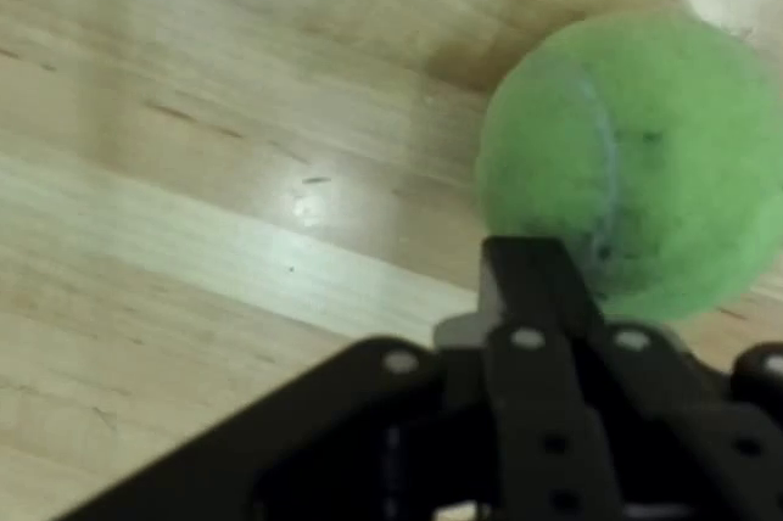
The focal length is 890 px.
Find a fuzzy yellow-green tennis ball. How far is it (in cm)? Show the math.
Position in the image: (661, 145)
Edge pixels: (513, 68), (782, 251)
Apparent size = sqrt((782 - 513)^2 + (251 - 68)^2) = 325 px
True size: about 6.1 cm
Depth = focal length * true size / apparent size = 890 * 6.1 / 325 = 16.7 cm
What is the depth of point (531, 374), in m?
0.116
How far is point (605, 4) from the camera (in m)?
0.206
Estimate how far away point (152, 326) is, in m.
0.254
